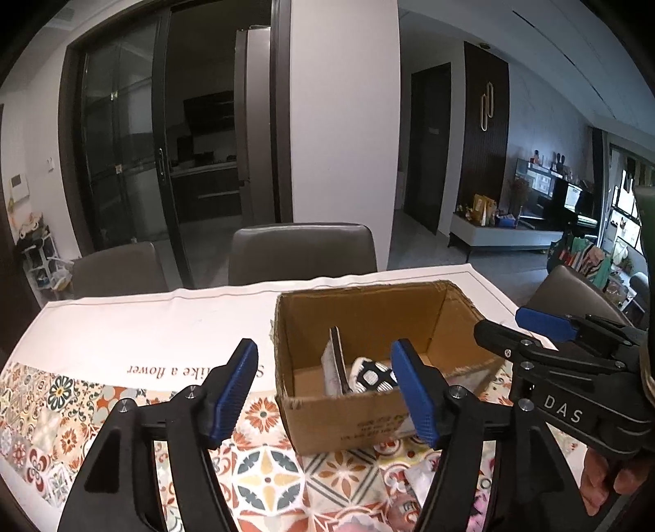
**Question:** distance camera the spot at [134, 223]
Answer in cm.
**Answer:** Somewhere near 128 cm.

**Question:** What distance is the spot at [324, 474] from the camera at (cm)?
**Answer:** The spot at [324, 474] sits about 24 cm away.

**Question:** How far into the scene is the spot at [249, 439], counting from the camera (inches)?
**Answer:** That's 11 in.

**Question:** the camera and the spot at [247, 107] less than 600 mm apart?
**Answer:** nope

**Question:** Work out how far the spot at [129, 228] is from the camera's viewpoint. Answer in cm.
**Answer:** Approximately 128 cm.

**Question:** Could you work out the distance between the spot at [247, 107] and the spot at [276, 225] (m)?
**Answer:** Estimated: 1.05 m.

